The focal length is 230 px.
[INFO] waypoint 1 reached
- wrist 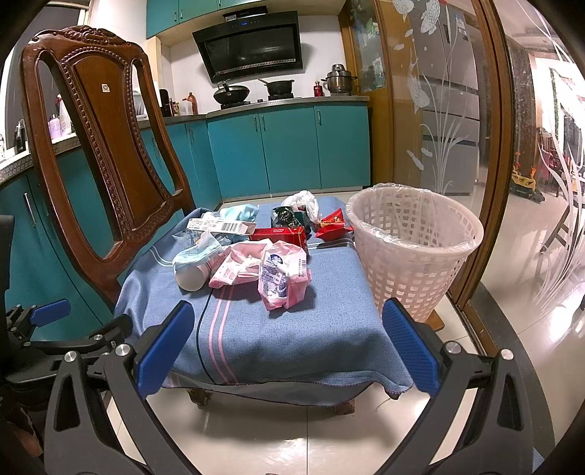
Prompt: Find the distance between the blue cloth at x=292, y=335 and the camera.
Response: 0.26 metres

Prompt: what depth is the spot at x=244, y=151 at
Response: 1.67 metres

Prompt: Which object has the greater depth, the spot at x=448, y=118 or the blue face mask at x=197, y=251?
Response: the spot at x=448, y=118

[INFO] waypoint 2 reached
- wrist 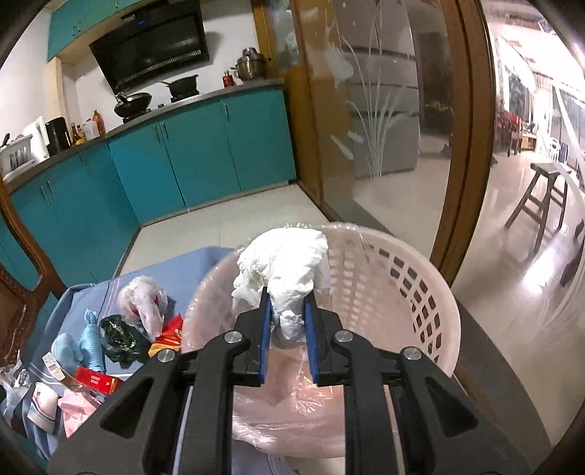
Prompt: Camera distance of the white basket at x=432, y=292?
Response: 0.21 metres

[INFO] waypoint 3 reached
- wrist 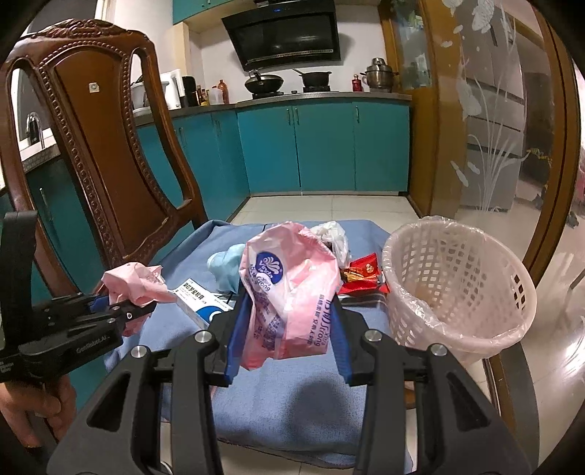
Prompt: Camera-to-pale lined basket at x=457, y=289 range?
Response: 0.38 metres

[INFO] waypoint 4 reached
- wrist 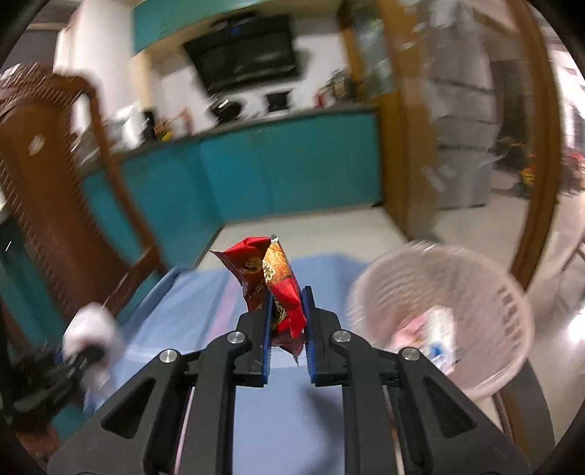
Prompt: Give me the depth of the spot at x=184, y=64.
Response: 1.53 metres

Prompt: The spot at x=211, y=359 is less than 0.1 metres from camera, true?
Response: yes

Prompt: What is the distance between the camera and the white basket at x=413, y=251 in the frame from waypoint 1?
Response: 0.29 metres

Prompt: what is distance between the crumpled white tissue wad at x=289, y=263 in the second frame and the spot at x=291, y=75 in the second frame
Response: 1.39 metres

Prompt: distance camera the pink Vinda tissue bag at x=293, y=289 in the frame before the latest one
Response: 0.11 metres

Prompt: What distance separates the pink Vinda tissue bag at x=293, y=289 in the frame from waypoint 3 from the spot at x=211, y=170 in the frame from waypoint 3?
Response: 1.30 metres

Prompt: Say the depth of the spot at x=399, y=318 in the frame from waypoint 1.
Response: 0.09 metres

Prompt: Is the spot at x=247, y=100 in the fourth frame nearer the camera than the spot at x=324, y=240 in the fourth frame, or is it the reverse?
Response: the spot at x=324, y=240 in the fourth frame

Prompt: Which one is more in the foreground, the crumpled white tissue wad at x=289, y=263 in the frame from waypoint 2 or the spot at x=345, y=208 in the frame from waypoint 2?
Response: the crumpled white tissue wad at x=289, y=263 in the frame from waypoint 2

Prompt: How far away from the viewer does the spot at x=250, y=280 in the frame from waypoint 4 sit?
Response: 0.13 metres

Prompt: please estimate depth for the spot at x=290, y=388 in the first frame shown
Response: 0.29 metres

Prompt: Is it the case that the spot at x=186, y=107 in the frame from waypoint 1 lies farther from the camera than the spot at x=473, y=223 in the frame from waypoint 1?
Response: yes

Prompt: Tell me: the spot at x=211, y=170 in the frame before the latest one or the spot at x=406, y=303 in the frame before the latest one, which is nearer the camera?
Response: the spot at x=406, y=303 in the frame before the latest one

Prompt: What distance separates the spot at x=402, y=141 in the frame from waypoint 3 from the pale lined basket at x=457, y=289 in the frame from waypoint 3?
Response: 1.36 metres

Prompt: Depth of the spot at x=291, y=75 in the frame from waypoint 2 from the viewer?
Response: 1.10 metres

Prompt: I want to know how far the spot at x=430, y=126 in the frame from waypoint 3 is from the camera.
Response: 1.02 metres

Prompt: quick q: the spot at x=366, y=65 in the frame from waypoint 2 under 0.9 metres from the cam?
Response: yes

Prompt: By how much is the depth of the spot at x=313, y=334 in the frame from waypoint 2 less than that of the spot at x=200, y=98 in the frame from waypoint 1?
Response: 1.75 metres

